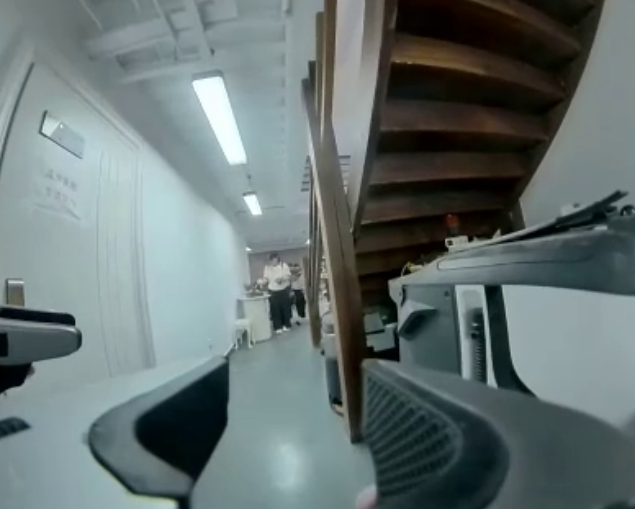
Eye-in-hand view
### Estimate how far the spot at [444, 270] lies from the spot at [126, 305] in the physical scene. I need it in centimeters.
I'd say 152.0 cm.

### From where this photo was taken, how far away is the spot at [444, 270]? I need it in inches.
Roughly 22.0 in.

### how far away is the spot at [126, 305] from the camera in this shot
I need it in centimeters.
115.5 cm or so.

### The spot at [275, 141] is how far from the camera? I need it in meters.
Somewhere near 2.604 m.

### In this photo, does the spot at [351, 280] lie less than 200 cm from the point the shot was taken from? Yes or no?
yes

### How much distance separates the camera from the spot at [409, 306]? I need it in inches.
It's roughly 24.8 in from the lens.

